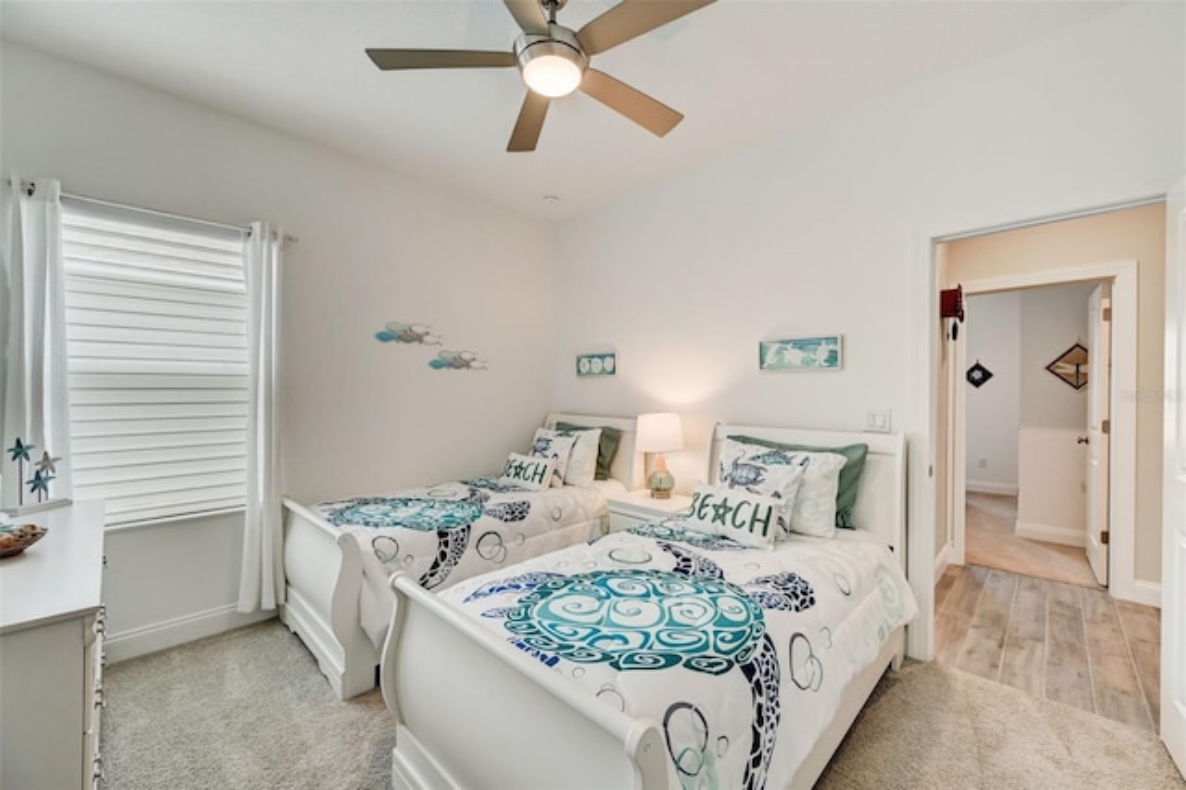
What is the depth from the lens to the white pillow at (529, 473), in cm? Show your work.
Opposite edges: (504, 467), (553, 475)
Actual size parallel to the image plane ≈ 34.5 cm
Apparent size = √((553 − 504)² + (475 − 467)²) = 50 px
Focal length ≈ 500 px
Depth = focal length × actual size ÷ apparent size = 500 × 34.5 ÷ 50 = 345.0 cm
